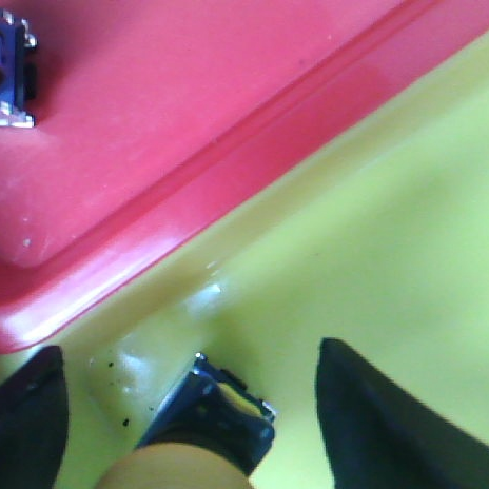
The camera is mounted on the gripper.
Suppose a toy car drives from the yellow tray @ (382,232) straight to the photo's left side. Does it have to cross the middle of the photo?
Answer:
Yes
Which way should the yellow tray @ (382,232) slide to get farther from the centre of the photo, left or right?
Answer:
Right
